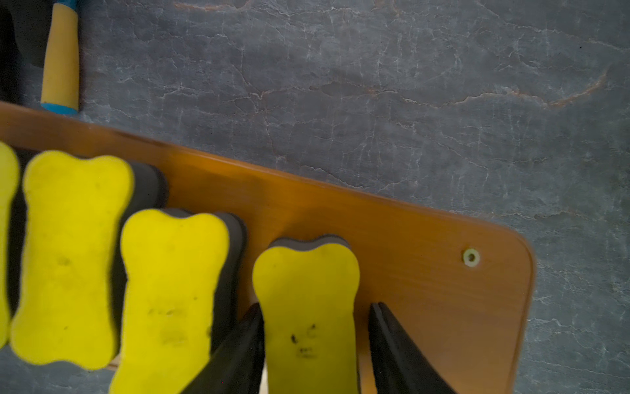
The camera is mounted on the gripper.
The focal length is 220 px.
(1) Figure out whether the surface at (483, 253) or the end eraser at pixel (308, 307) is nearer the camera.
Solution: The end eraser at pixel (308, 307), by the look of it.
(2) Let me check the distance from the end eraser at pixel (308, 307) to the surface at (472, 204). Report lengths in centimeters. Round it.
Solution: Around 25 centimeters, point to point.
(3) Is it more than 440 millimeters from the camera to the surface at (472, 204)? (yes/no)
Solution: no
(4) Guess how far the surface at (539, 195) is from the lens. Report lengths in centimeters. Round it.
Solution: Close to 25 centimeters.
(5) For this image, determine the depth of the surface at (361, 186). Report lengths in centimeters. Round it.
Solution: Close to 24 centimeters.
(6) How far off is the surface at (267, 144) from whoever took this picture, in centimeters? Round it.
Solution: About 24 centimeters from the camera.
